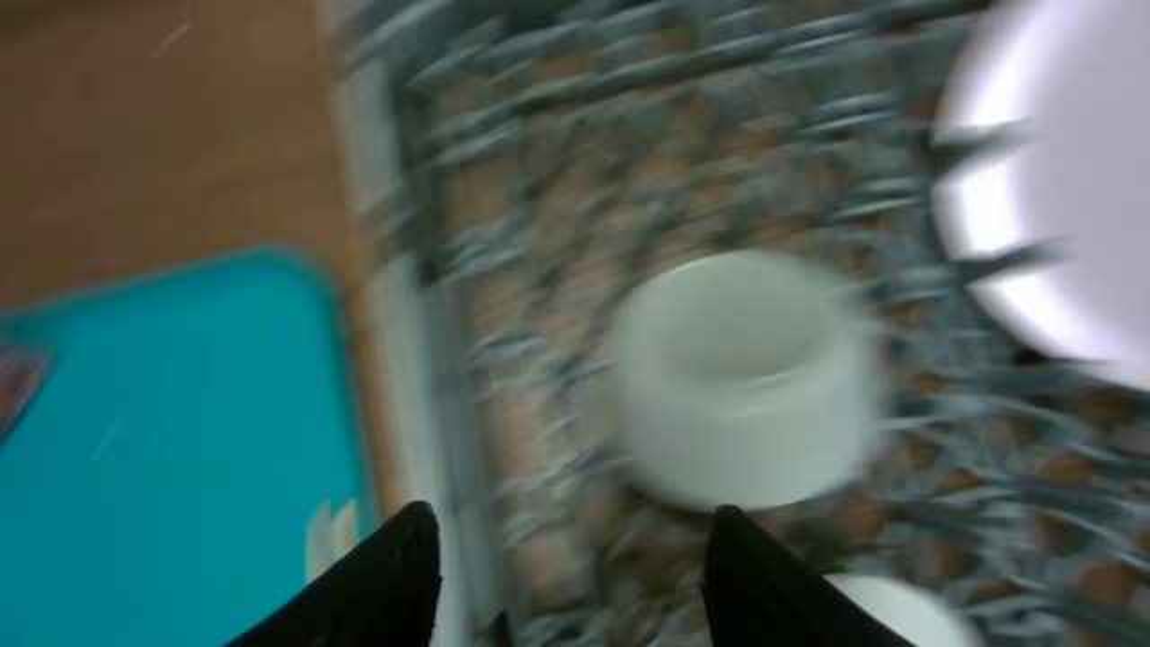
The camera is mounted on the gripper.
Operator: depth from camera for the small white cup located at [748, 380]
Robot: 203 mm
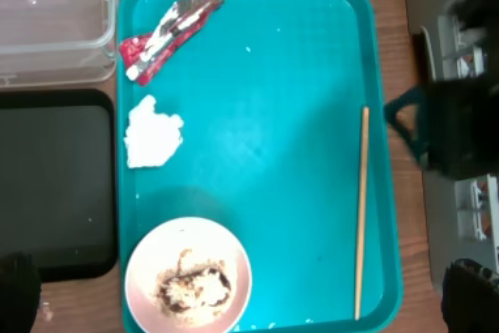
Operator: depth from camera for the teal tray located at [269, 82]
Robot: 498 mm
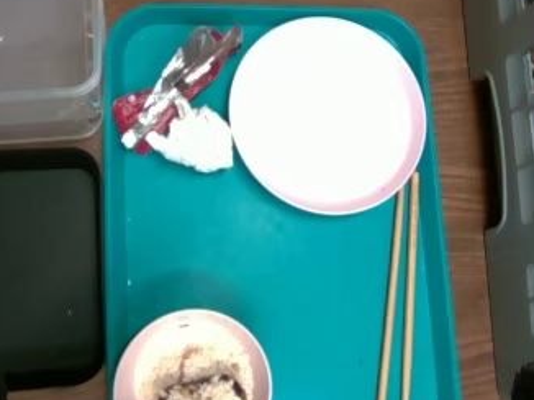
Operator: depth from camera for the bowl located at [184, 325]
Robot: 424 mm
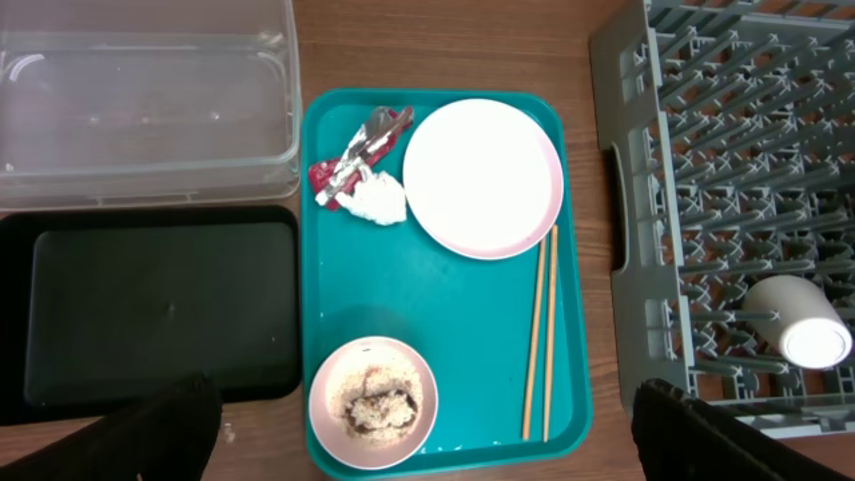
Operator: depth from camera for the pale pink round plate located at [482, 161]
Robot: 506 mm
